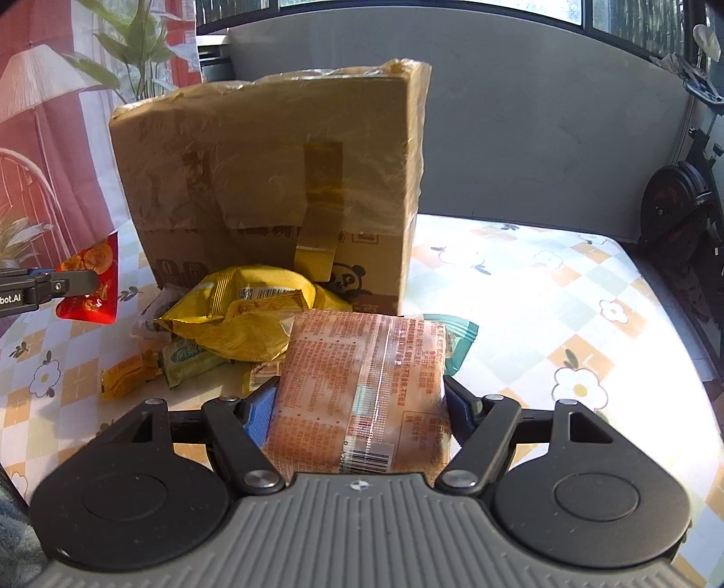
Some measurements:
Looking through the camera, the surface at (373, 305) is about 298mm away.
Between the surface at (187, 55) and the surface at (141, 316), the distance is 722mm.
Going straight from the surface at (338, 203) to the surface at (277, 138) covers 65mm.
